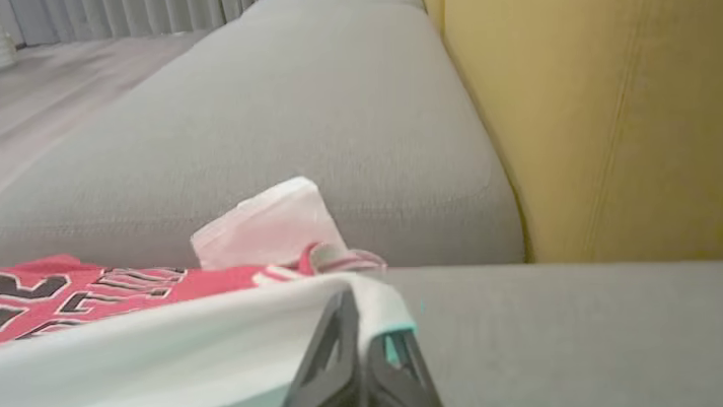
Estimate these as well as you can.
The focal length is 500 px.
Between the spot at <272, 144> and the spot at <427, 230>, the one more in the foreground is the spot at <427, 230>.
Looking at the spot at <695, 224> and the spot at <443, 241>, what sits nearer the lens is the spot at <695, 224>.
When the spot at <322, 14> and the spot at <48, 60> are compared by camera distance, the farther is the spot at <48, 60>.
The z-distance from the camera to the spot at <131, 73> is 259.5 centimetres.
